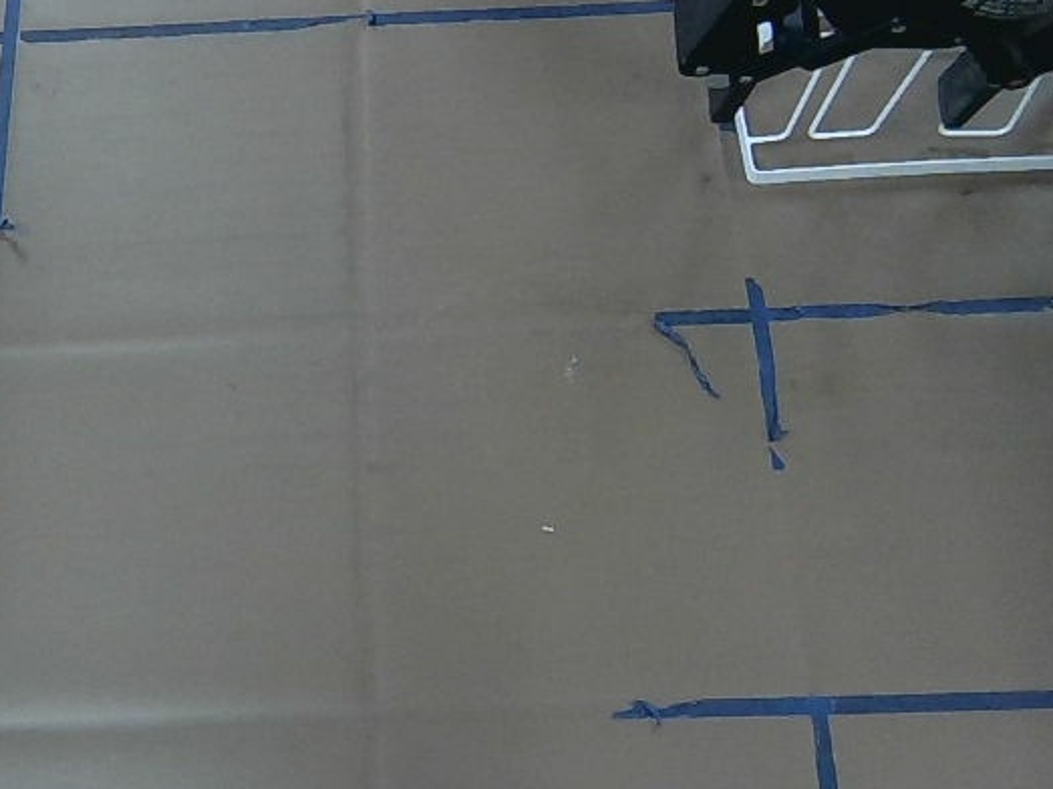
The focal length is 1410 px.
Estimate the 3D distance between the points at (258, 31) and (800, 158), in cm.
37.7
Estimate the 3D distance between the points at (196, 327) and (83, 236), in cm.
10.3
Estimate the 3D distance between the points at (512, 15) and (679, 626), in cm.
43.8
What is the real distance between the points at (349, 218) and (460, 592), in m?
0.259
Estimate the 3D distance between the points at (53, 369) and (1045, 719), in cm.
60.8
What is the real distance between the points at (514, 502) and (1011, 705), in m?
0.291
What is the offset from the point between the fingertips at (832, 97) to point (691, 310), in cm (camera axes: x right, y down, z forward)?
2.6, 7.5, 31.9
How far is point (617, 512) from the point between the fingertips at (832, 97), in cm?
33.5
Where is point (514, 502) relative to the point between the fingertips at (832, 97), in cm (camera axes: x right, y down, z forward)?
-9.0, 18.9, 27.8
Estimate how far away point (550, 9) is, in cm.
97.9
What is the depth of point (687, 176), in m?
0.915
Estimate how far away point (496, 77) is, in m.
0.953
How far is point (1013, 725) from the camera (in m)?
0.766
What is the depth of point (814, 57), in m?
0.489
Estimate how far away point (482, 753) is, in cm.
77.4
